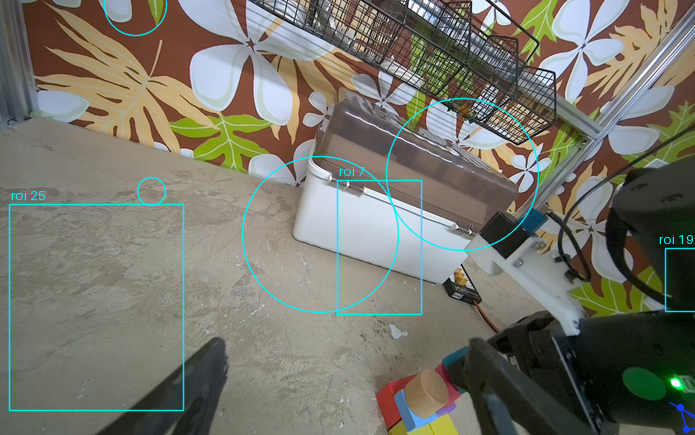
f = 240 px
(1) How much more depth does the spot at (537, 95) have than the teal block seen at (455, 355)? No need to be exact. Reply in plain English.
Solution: It's 31 cm deeper.
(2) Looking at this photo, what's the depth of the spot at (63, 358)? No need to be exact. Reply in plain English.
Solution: 19 cm.
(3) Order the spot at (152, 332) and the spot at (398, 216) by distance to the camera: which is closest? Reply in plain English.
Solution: Going with the spot at (152, 332).
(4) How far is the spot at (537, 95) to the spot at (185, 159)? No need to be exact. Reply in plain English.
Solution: 75 cm
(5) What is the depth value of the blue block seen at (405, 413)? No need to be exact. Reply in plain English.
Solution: It's about 23 cm away.
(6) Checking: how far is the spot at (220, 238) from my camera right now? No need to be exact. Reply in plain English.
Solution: 35 cm from the camera.
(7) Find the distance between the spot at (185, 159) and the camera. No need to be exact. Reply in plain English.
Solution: Depth: 47 cm.
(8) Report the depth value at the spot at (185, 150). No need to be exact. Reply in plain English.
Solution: Estimated at 51 cm.
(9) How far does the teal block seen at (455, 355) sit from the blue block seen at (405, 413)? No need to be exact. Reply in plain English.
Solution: 7 cm or so.
